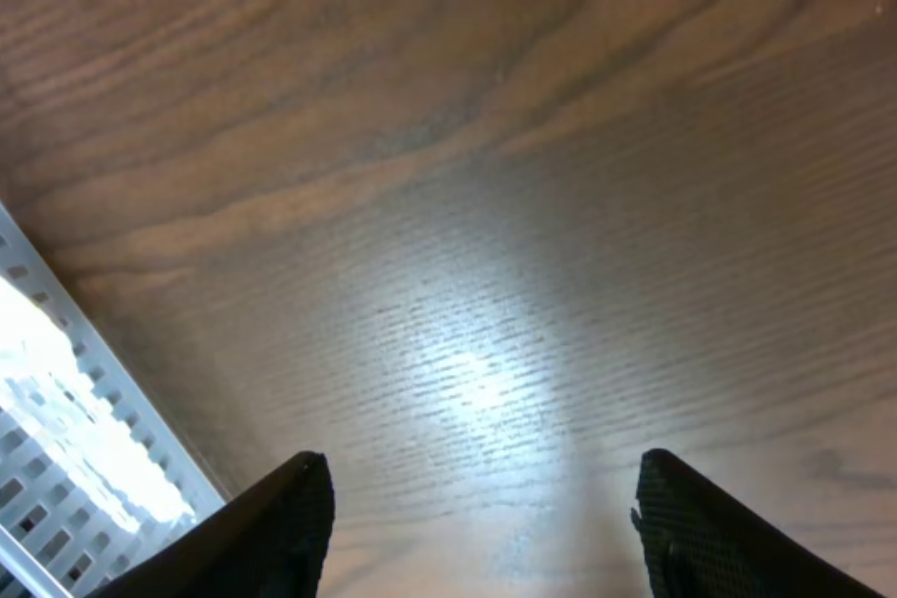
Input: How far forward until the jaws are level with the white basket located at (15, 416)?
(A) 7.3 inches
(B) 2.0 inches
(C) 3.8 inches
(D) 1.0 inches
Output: (C)
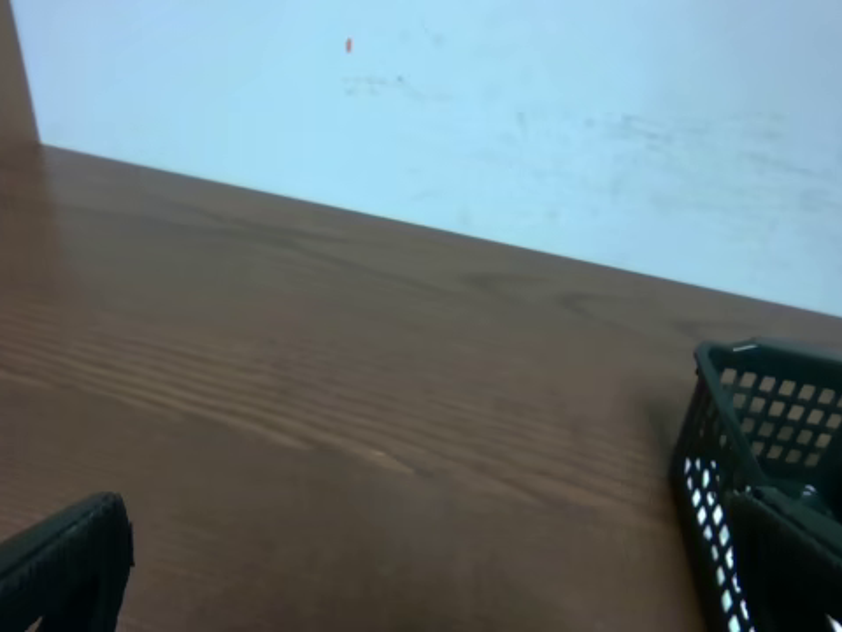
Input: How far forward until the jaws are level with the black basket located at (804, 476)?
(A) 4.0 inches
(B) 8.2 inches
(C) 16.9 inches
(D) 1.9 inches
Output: (B)
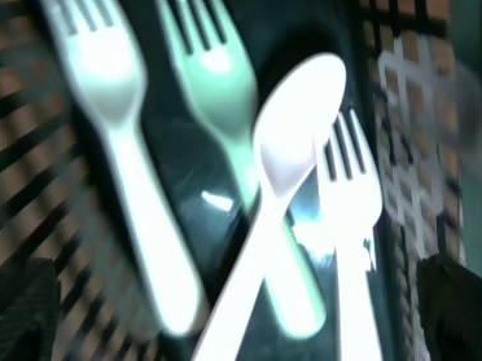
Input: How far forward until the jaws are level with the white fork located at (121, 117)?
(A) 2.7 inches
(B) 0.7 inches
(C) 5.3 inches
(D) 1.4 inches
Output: (A)
